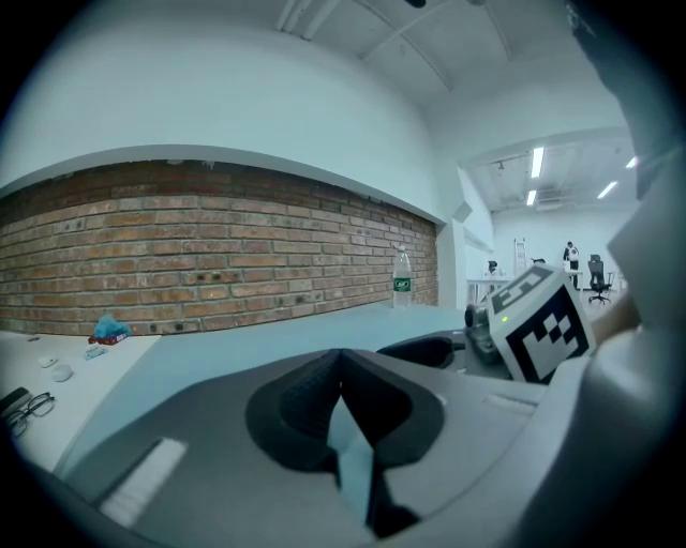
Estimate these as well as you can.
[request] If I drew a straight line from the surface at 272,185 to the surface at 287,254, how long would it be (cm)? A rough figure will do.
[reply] ~31 cm
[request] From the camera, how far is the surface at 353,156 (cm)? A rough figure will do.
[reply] ~70 cm
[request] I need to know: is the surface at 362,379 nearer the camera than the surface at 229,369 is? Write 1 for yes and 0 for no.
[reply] 1
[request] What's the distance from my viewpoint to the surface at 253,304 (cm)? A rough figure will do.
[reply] ~58 cm
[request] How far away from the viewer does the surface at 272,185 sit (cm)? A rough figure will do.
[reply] ~61 cm
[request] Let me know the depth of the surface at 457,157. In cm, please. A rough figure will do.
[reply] ~122 cm
